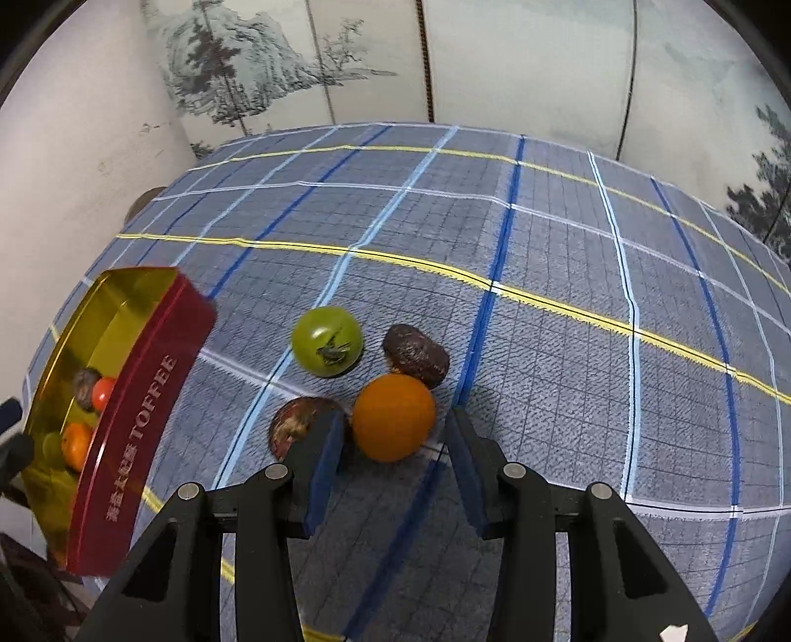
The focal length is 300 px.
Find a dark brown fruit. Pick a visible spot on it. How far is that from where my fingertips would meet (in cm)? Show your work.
Where the fingertips would meet: pixel (395, 418), depth ≈ 12.9 cm
Dark brown fruit: pixel (413, 353), depth ≈ 13.4 cm
Forward = object depth - fingertip depth = 13.4 - 12.9 = 0.5 cm
Right of the fingertips ≈ 0.8 cm
Down from the fingertips ≈ -2.8 cm
Total distance = √(forward² + right² + down²) = √(0.5² + 0.8² + (-2.8)²) = 3.0 cm
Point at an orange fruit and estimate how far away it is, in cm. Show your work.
Pixel: (394, 413)
Opposite edges: (369, 457), (413, 378)
Span in the image = √((413 - 369)² + (457 - 378)²) = 90 px
Real span ≈ 3.8 cm
Distance = focal length · real span / span in the image = 300 · 3.8 / 90 = 12.7 cm
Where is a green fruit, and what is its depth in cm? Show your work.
Pixel: (325, 337)
Opposite edges: (314, 308), (340, 374)
Span in the image = √((340 - 314)² + (374 - 308)²) = 71 px
Real span ≈ 3.6 cm
Distance = focal length · real span / span in the image = 300 · 3.6 / 71 = 15.2 cm
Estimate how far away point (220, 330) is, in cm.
19.5
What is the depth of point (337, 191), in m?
0.28
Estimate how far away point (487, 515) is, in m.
0.06
